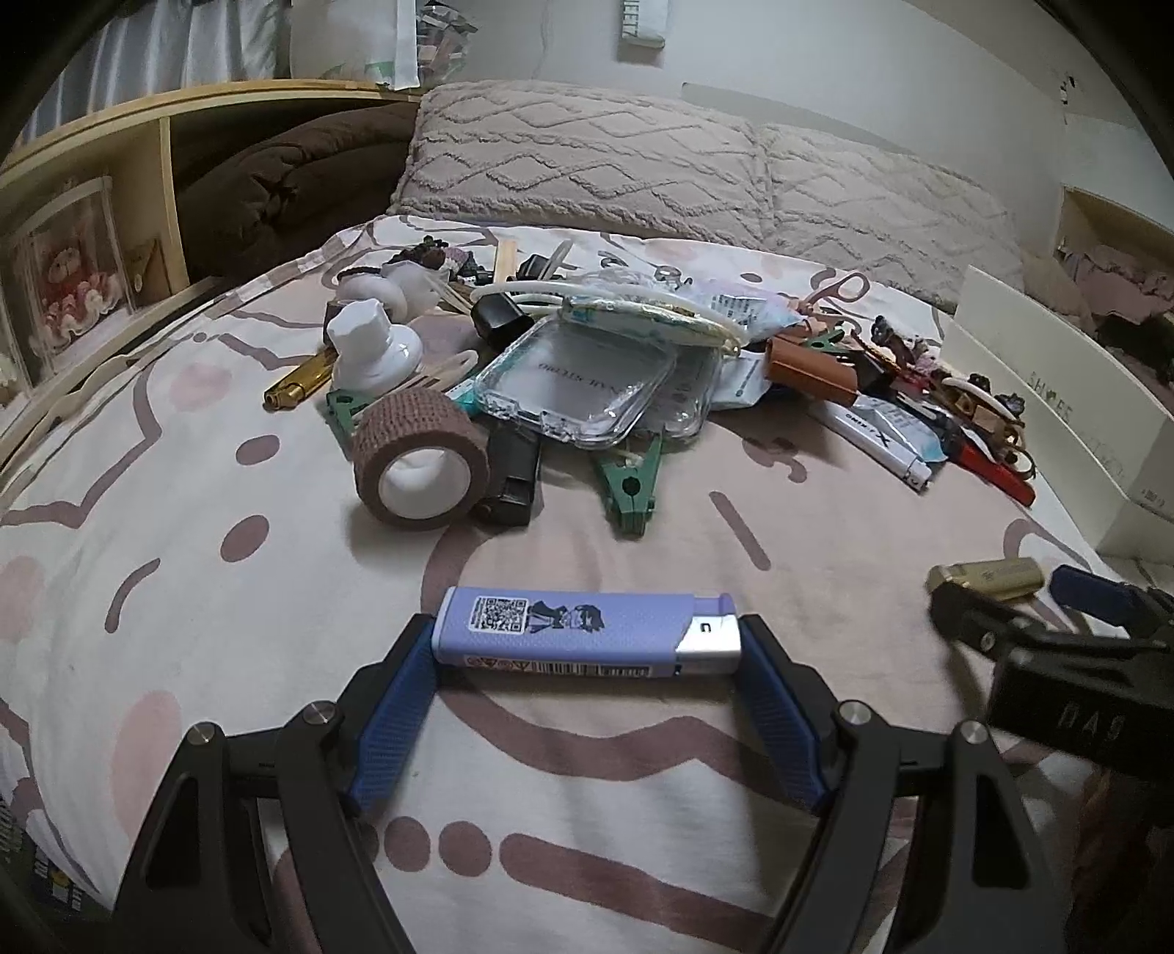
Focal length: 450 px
the lilac lighter measured width: 0.8 inches
